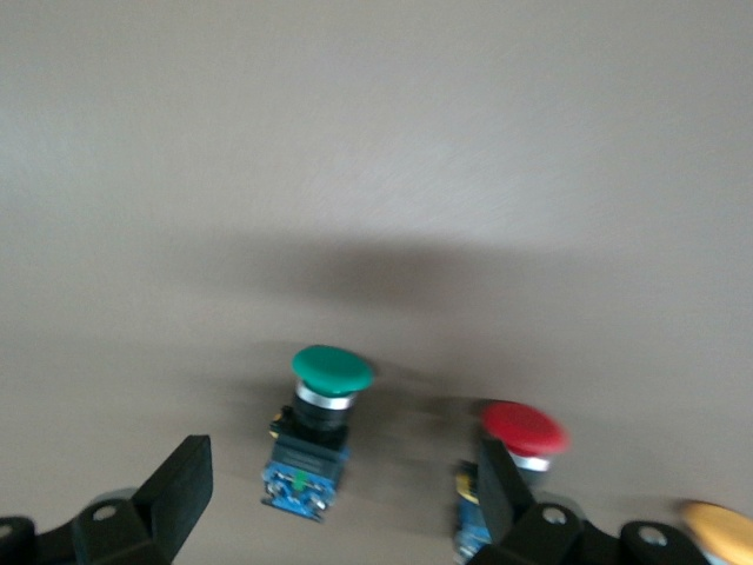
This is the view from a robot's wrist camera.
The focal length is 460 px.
the green-capped button at x=331, y=371 width estimate - 1.5 inches
sensor-to-red-capped button at x=526, y=430 distance - 8.2 inches
